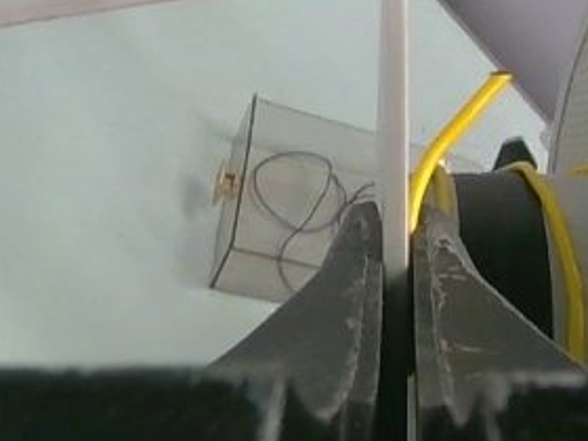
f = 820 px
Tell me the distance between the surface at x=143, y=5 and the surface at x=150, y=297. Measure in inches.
12.9
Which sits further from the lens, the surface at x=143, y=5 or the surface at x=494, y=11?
surface at x=494, y=11
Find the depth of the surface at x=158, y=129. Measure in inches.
29.3
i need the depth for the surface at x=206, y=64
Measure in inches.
31.9
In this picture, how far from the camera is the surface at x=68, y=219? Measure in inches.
26.2
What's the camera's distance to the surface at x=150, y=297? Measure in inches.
25.5
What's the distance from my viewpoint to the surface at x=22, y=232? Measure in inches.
25.5
